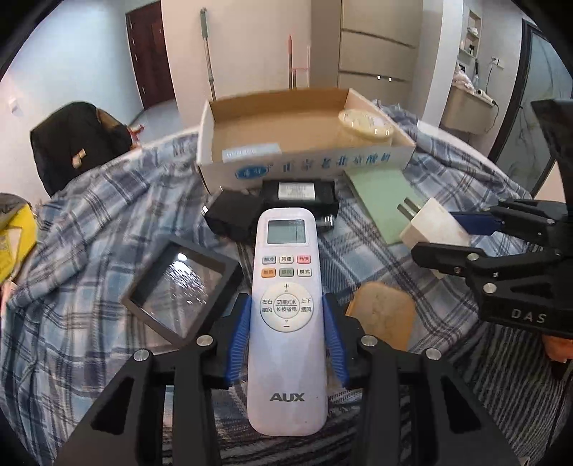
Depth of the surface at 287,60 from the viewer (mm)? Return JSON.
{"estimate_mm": 1116}

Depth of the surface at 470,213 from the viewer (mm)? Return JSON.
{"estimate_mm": 129}

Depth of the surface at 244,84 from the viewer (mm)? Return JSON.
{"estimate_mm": 1186}

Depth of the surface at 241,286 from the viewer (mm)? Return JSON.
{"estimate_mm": 152}

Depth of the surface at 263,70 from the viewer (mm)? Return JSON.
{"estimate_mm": 1140}

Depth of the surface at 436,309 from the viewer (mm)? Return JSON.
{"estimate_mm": 136}

